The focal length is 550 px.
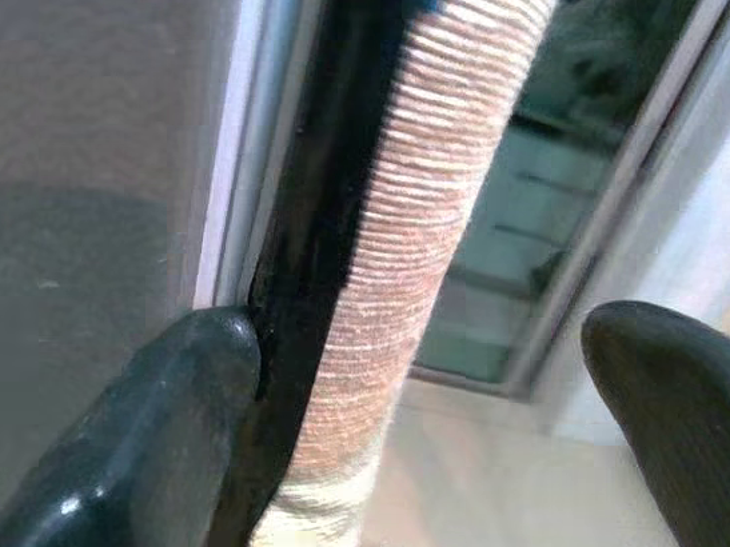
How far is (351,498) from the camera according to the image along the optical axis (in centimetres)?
12.2

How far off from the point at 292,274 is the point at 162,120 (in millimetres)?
32

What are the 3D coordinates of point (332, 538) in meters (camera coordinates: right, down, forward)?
(-0.007, 0.061, 0.126)

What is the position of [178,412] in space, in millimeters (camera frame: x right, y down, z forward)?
(-23, 17, 68)

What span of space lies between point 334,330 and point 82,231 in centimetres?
4.5

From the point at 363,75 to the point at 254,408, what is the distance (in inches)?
2.38

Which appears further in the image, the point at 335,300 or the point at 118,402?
the point at 335,300

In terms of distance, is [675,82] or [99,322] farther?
[675,82]

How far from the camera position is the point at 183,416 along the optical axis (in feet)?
0.228

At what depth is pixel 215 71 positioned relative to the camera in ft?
0.262

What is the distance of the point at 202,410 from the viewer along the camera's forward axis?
75 mm

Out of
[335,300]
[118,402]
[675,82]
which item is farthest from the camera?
[675,82]

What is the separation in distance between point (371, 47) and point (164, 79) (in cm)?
3.4

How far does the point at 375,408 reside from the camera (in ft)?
0.358

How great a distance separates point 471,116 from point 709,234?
1211 mm

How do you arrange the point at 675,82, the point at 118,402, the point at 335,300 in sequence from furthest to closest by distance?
1. the point at 675,82
2. the point at 335,300
3. the point at 118,402

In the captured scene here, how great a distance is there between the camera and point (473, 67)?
0.079m

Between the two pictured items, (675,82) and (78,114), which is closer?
(78,114)

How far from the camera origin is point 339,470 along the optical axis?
112 mm

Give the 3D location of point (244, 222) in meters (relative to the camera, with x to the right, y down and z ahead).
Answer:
(-0.020, -0.008, 0.090)

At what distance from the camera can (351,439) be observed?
10.9cm

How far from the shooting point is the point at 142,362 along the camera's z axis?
0.239 ft
